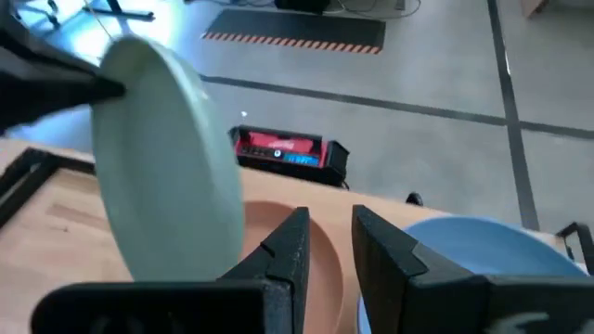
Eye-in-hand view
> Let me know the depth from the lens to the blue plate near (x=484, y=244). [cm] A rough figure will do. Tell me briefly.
Around 29cm.
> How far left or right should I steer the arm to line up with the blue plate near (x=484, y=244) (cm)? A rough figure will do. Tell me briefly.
From here, 17cm to the right.
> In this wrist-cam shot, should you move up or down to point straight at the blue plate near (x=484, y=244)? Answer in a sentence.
That's a move down.
